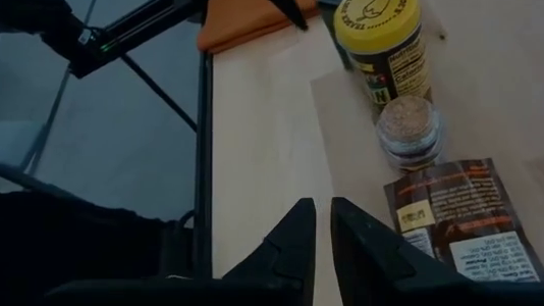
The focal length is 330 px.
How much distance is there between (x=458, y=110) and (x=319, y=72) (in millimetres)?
139

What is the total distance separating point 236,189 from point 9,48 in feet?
14.72

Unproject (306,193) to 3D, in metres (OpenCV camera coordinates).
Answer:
(0.029, 0.034, 0.277)

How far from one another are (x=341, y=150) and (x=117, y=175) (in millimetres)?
1651

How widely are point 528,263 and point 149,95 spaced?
1.98m

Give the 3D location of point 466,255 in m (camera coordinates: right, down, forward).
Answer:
(0.114, 0.060, 0.187)

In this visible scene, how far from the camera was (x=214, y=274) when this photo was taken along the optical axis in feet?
0.92

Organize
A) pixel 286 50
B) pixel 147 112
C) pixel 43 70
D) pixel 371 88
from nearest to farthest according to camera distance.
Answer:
pixel 371 88
pixel 286 50
pixel 147 112
pixel 43 70

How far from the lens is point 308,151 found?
0.971ft

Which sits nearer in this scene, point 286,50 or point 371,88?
point 371,88

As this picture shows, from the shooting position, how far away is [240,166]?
32.6cm

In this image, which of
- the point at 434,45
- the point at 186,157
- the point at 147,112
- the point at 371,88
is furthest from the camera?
the point at 147,112

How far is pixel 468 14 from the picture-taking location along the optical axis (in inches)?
11.13

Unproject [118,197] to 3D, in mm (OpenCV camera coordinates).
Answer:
(-730, 212, 1611)

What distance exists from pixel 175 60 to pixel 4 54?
2911mm

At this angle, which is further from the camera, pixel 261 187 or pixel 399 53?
pixel 261 187

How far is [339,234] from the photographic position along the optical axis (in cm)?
9.3

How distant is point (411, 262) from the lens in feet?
0.20

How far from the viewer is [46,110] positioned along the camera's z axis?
247.2 cm

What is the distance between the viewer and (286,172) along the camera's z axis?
29.6 centimetres

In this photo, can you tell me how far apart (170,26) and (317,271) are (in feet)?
1.48

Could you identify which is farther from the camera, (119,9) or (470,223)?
(119,9)

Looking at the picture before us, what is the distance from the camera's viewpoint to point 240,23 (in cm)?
41.2
